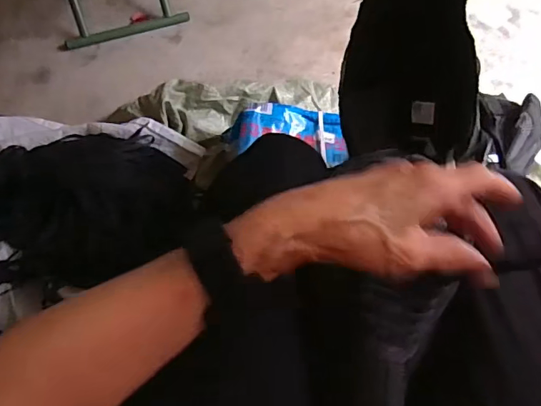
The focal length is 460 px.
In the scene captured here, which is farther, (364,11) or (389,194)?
(364,11)

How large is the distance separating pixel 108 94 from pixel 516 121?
0.848 metres

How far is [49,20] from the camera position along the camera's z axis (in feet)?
3.805

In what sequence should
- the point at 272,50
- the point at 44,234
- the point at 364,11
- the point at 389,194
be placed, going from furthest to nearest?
1. the point at 272,50
2. the point at 44,234
3. the point at 364,11
4. the point at 389,194

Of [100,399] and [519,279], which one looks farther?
[519,279]

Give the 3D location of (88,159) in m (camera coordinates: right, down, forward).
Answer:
(-0.334, -0.081, 0.842)

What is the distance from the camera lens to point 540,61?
1172mm

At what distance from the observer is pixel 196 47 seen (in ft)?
3.664

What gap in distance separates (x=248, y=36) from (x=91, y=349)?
1049 mm

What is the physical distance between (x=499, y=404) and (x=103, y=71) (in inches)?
40.38

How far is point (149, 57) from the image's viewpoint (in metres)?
1.102

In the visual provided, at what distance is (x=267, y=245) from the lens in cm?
23.8

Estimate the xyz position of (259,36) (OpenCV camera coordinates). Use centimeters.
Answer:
(-2.8, -42.8, 114.5)

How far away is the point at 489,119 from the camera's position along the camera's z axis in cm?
50.7

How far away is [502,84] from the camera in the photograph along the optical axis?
1147 millimetres

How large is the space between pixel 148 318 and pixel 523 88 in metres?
1.208

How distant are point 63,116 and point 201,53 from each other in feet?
1.155

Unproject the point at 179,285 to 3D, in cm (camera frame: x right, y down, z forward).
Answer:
(-4.5, 4.0, 23.3)

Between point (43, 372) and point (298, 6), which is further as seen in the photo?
point (298, 6)

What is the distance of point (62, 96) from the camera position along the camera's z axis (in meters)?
1.044

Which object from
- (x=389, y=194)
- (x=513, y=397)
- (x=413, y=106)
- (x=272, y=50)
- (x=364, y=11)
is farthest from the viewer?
(x=272, y=50)

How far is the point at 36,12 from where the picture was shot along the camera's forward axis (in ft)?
3.861

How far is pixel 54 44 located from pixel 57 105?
0.651 feet
